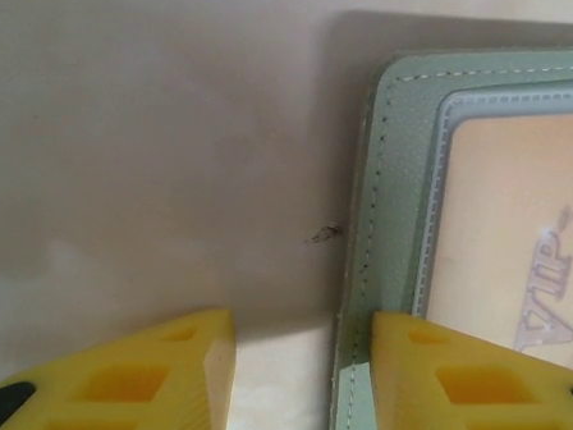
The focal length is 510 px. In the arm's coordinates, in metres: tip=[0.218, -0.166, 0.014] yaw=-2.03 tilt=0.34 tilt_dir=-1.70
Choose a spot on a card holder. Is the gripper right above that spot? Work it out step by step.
Card holder: at (399, 158)
Going straight down, the gripper lands at: (297, 323)
Offset right in the image ≈ 0.014 m
Offset up in the image ≈ 0.035 m
Image right, in the arm's axes = (cos(yaw), sin(yaw)) = (cos(-2.03), sin(-2.03)) = (-0.443, -0.896)
Image up, in the arm's axes = (-sin(yaw), cos(yaw)) = (0.896, -0.443)
Move = offset right × image right + offset up × image up = 0.014 × (-0.443, -0.896) + 0.035 × (0.896, -0.443) = (0.025, -0.028) m
Target = tip + move = (0.218, -0.166) + (0.025, -0.028) = (0.243, -0.194) m
Distance to move = √(0.025² + (-0.028)²) = 0.038 m
Lined up (within 0.02 m)? 0.038 ≥ 0.02, so no
